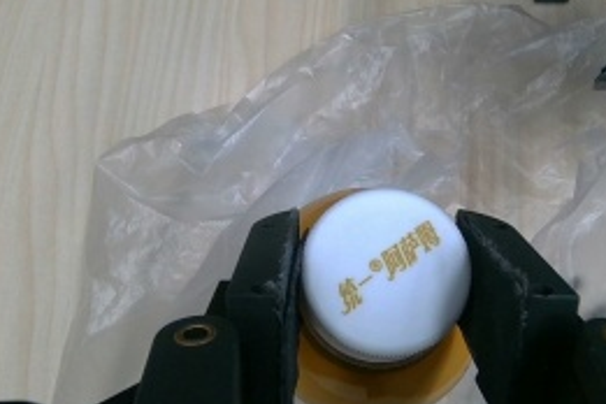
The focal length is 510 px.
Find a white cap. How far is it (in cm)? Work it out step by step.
Position in the image: (384, 316)
Endpoints: (303, 276), (470, 276)
Size in pixels = 470 − 303 = 167 px
Real size ≈ 2.9 cm
Depth = focal length × real size ÷ size in pixels = 510 × 2.9 ÷ 167 = 8.9 cm
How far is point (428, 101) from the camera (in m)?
0.276
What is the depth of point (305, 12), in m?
0.300
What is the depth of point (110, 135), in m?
0.275
